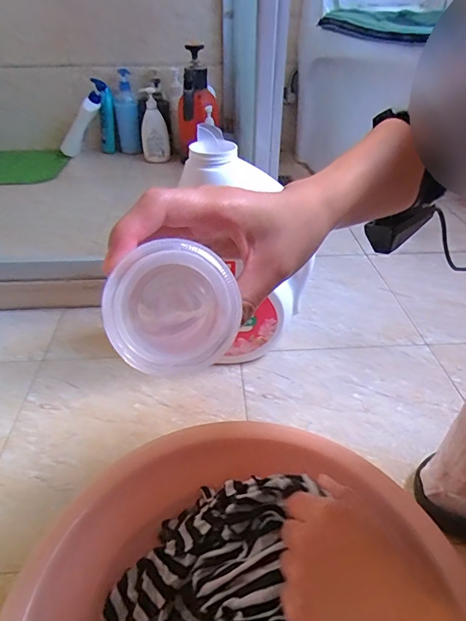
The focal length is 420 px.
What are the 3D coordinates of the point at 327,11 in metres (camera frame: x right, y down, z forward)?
(0.253, -0.803, 1.121)

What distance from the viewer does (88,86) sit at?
4.929ft

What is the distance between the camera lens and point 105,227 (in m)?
1.02

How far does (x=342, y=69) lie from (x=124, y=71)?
709mm

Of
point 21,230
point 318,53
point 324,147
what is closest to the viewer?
point 21,230

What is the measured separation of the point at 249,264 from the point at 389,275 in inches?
26.73

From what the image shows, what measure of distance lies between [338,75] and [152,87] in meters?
0.60

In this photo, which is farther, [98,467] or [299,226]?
[98,467]

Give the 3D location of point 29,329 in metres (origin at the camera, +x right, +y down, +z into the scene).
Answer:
(-0.341, 0.031, 0.708)

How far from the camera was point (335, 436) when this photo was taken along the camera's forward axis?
53.5 centimetres

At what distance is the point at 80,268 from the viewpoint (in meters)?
0.71

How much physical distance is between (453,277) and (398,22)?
73.7 centimetres

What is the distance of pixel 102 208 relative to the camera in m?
1.13

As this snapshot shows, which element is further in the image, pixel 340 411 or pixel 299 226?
pixel 340 411

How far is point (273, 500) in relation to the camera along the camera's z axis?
0.33 metres

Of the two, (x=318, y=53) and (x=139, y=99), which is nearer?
(x=318, y=53)

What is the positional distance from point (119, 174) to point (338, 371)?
1.05m

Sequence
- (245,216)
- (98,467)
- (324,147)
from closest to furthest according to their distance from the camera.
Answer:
(245,216) → (98,467) → (324,147)

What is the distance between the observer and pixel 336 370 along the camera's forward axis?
2.076 ft

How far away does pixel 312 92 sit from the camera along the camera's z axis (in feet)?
4.13

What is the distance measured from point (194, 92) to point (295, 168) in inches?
16.97

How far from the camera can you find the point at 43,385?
608 mm

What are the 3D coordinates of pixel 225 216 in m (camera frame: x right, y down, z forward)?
(-0.004, -0.047, 0.213)
